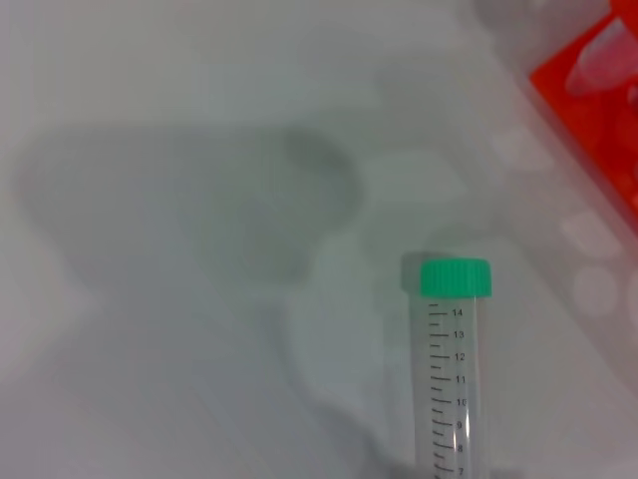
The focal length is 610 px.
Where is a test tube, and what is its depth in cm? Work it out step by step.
Position in the image: (446, 309)
Edges: (412, 368), (478, 368)
Apparent span = 478 − 412 = 66 px
Physical span ≈ 1.9 cm
Distance = focal length × physical span / apparent span = 610 × 1.9 / 66 = 17.6 cm
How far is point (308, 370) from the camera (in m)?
0.175
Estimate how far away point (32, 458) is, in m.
0.163
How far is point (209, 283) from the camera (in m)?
0.174
